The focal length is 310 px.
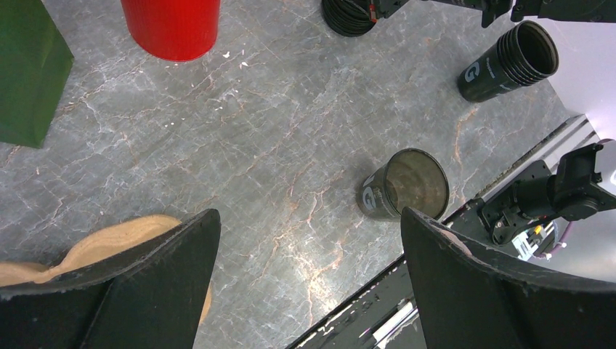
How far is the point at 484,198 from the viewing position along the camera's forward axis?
20.15 inches

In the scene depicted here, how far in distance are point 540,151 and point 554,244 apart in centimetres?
17.3

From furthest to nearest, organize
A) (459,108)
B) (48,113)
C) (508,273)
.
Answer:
(459,108)
(48,113)
(508,273)

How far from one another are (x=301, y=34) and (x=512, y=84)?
0.326 m

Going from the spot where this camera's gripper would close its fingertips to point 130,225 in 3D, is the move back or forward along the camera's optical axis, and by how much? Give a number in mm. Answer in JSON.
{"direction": "forward", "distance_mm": 111}

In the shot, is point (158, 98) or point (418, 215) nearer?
point (418, 215)

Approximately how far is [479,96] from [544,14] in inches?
11.91

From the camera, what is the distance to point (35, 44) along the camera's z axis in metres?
0.270

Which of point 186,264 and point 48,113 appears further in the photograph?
point 48,113

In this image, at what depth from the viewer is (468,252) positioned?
3.55 inches

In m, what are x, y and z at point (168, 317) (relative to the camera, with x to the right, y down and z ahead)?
(-0.044, 0.044, 0.096)

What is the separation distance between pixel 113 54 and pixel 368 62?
34.6 centimetres

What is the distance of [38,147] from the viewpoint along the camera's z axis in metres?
0.314

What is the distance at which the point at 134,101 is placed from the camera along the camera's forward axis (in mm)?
358

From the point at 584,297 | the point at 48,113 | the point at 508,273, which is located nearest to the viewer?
the point at 584,297

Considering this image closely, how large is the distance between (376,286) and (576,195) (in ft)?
0.977

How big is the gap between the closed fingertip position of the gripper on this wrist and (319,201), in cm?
26.1

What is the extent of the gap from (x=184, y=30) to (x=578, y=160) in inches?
20.83

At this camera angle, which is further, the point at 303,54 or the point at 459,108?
the point at 459,108

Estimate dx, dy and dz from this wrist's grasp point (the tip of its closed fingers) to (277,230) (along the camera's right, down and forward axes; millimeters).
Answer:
(-41, 48, 234)

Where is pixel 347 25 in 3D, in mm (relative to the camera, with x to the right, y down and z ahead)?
(51, -219, 459)

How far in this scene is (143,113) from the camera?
359 millimetres

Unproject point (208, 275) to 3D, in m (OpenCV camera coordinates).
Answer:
(-0.044, 0.042, 0.131)

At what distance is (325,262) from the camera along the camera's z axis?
395mm

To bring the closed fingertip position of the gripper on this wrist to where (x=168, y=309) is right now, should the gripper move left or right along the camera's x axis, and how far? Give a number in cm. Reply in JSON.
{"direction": "left", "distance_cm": 4.2}

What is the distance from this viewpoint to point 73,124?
0.332 m

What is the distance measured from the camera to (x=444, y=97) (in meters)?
0.532
